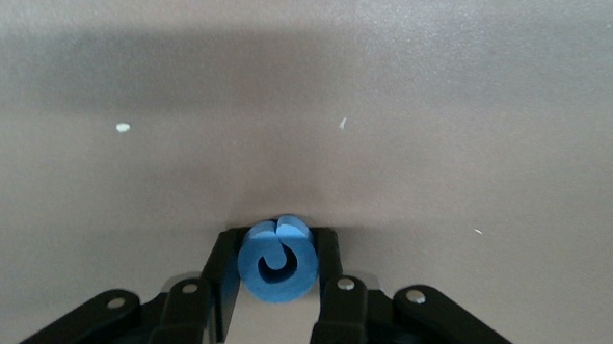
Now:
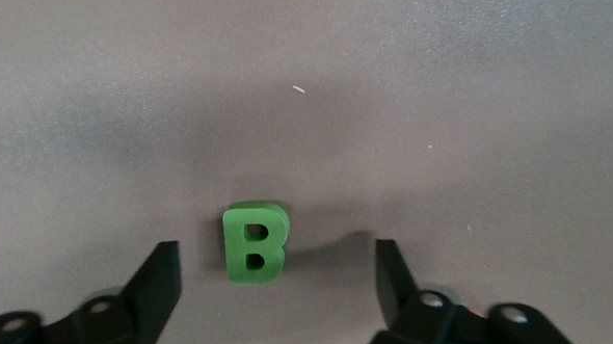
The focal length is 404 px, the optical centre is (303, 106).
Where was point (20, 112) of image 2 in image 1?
out of view
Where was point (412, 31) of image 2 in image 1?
out of view
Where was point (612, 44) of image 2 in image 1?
[90, 54]
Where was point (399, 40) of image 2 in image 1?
out of view
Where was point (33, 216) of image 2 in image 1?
out of view
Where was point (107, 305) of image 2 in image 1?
on the gripper
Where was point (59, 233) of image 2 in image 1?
out of view
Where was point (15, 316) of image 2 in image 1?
on the gripper
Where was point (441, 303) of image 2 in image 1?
on the gripper
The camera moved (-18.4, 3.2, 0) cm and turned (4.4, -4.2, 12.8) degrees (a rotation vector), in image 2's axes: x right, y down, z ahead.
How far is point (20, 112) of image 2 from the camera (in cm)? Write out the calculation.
In image 1: out of view, so can't triangulate
Depth by eye ≈ 16.2 cm
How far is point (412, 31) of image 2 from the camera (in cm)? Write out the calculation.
In image 1: out of view, so can't triangulate
Depth by eye ≈ 15.3 cm
